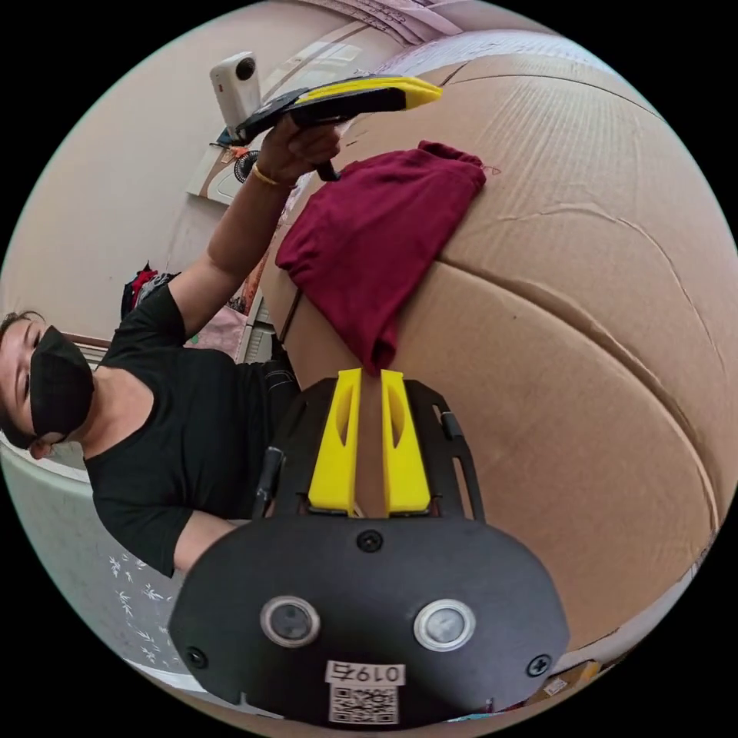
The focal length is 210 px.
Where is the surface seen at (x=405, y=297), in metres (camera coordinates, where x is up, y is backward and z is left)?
(0.097, -0.268, -0.048)

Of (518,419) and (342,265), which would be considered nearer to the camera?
(518,419)

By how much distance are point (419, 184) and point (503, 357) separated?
1.000ft

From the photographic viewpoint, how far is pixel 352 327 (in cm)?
32.0

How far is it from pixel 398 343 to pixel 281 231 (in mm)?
1053

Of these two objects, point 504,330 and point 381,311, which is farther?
point 381,311

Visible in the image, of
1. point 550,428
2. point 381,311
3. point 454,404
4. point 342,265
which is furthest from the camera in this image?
point 342,265

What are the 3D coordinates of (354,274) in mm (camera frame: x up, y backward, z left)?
(178, -365, 27)

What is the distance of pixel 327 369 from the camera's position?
41.5cm

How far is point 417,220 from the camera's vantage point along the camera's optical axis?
252mm

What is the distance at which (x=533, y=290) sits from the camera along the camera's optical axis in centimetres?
17.1

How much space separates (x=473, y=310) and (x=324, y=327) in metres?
0.313

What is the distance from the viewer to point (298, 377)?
0.505 meters

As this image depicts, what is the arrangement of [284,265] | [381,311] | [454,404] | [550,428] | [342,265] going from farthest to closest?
1. [284,265]
2. [342,265]
3. [381,311]
4. [454,404]
5. [550,428]

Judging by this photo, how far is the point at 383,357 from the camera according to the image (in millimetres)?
297

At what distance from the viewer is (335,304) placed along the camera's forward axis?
0.399m

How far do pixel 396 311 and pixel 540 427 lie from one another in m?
0.215

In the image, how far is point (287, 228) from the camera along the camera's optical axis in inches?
33.71

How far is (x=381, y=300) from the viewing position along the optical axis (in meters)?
0.284

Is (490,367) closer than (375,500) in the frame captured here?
Yes

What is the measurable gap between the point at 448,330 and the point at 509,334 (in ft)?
0.233

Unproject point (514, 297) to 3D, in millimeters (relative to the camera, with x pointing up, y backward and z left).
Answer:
(77, -186, -151)

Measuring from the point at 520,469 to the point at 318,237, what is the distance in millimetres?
630
